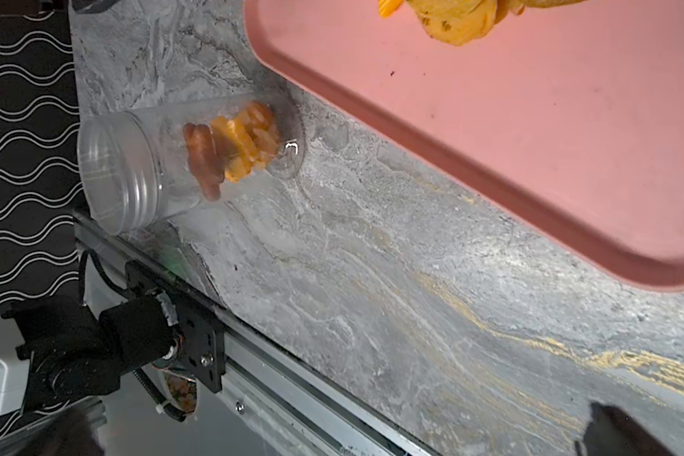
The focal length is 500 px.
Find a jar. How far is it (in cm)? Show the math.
Position in the image: (166, 158)
Edge pixels: (82, 180), (302, 136)
Size in the image = sqrt((302 - 82)^2 + (180 - 136)^2) = 224 px
Actual size ≈ 14.1 cm
Distance = focal length * actual size / size in the image = 500 * 14.1 / 224 = 31.5 cm
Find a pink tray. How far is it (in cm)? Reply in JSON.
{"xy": [633, 115], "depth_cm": 19.9}
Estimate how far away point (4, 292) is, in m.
0.696
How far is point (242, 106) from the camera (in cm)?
33.5
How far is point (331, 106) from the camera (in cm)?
32.7
